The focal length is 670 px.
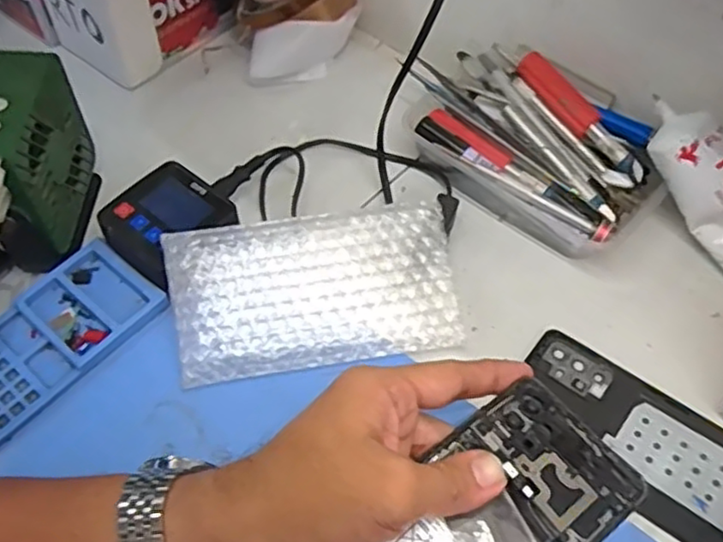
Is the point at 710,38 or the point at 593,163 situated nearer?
the point at 710,38

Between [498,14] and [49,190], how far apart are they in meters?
0.334

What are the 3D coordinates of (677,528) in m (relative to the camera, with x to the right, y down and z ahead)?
(0.162, 0.134, 0.362)

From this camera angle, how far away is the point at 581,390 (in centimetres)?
40.5

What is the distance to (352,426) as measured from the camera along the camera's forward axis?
273 mm

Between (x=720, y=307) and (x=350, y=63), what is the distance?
32.5 cm

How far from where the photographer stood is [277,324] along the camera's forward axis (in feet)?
1.278

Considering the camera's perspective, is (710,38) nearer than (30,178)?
No

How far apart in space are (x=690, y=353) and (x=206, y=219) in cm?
30.6

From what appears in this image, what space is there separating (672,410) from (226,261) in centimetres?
26.9

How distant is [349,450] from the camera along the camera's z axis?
0.261 meters

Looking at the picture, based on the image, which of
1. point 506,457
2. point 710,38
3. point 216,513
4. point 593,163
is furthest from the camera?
point 593,163

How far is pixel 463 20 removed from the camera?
1.700 feet

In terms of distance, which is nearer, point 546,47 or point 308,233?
point 308,233

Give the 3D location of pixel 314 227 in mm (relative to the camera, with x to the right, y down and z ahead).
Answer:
(-29, -26, 408)

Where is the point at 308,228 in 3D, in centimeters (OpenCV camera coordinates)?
(-3.3, -2.6, 40.7)

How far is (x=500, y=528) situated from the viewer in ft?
0.959

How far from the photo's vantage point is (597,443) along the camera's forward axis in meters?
0.319

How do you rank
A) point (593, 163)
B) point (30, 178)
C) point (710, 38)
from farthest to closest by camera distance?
1. point (593, 163)
2. point (710, 38)
3. point (30, 178)

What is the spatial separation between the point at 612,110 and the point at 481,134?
0.087 metres

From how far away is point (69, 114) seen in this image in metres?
0.415

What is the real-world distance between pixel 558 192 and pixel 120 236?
0.933 feet

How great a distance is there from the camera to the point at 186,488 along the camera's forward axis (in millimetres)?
272
